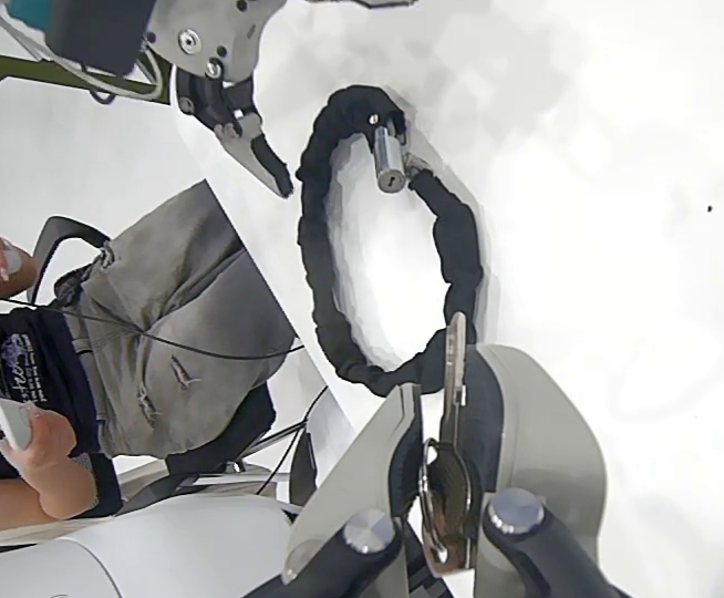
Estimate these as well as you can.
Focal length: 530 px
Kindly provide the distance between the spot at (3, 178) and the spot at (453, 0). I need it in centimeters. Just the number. 444.2
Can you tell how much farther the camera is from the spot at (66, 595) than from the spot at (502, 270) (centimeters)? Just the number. 6.2
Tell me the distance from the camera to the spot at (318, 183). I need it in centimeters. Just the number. 44.8
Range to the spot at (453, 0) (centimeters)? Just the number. 35.8
